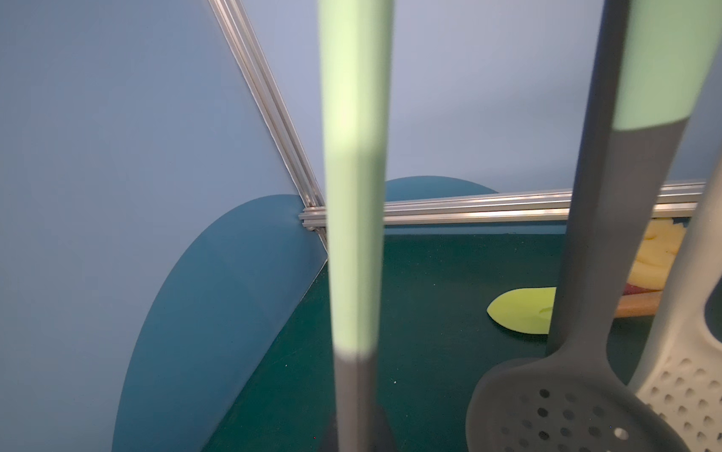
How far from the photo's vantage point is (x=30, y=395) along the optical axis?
0.27 metres

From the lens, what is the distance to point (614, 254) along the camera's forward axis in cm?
11.1

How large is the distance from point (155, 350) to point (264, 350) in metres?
0.19

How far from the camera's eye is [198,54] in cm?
45.1

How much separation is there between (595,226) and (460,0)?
354 millimetres

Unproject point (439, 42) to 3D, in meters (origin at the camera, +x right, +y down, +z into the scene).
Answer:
(0.100, -0.218, 0.392)

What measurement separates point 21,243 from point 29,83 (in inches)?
5.98

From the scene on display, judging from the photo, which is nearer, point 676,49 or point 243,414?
point 676,49

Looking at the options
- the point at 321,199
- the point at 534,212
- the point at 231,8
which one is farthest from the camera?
the point at 321,199

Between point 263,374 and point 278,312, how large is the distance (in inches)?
5.72

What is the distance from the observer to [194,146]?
0.44m

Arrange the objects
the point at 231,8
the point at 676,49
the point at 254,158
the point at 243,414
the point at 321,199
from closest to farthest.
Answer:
the point at 676,49, the point at 243,414, the point at 231,8, the point at 254,158, the point at 321,199

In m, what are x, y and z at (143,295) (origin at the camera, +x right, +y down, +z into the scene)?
(-0.291, 0.087, 0.363)

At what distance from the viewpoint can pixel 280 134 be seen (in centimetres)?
54.6

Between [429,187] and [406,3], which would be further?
[429,187]

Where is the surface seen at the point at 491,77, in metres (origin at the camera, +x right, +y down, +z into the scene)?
(0.167, -0.176, 0.389)

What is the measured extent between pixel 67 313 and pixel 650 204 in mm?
480

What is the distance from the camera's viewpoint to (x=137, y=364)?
1.148 feet

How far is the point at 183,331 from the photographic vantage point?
40.1 cm

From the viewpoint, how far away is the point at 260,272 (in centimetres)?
52.8

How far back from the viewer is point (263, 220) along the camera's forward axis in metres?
0.54

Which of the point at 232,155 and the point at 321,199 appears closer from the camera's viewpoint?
the point at 232,155

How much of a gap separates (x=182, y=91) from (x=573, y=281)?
511 millimetres
